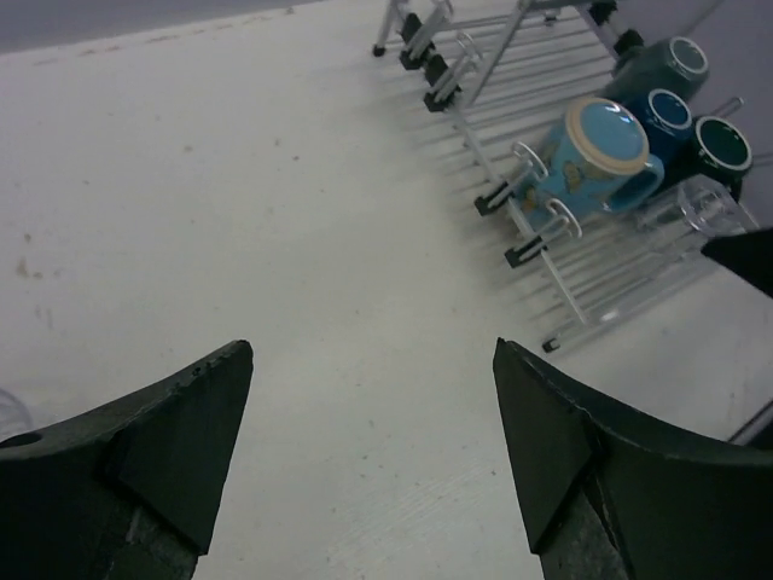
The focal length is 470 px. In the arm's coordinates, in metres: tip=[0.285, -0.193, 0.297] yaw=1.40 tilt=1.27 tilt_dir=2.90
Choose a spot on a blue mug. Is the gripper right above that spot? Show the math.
Blue mug: pixel (599, 168)
Spot straight below the gripper: (300, 454)
Error right in the picture ≈ 0.217 m
Error up in the picture ≈ 0.218 m
Picture right, in the arm's axes = (cos(yaw), sin(yaw)) = (cos(1.40), sin(1.40)) = (0.170, 0.985)
Picture up, in the arm's axes = (-sin(yaw), cos(yaw)) = (-0.985, 0.170)
Move = error right × picture right + error up × picture up = 0.217 × (0.170, 0.985) + 0.218 × (-0.985, 0.170) = (-0.178, 0.251) m
New position = tip + move = (0.285, -0.193) + (-0.178, 0.251) = (0.107, 0.058) m
Length of the move = √((-0.178)² + 0.251²) = 0.308 m
Lined up (within 0.02 m)? 0.308 ≥ 0.02, so no
